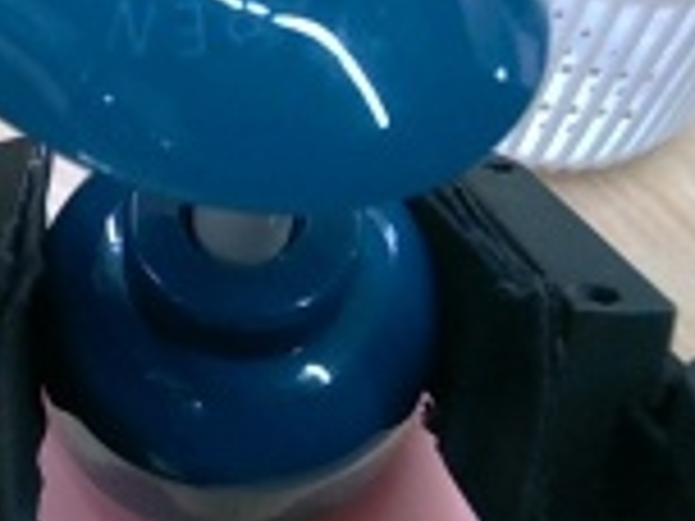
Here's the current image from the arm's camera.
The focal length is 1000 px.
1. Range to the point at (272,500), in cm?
8.7cm
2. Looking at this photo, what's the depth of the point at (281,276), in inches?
3.2in
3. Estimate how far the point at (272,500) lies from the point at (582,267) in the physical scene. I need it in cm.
3.2cm
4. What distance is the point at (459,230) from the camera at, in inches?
3.6in
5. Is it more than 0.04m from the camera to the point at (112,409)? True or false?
true
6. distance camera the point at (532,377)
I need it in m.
0.081m
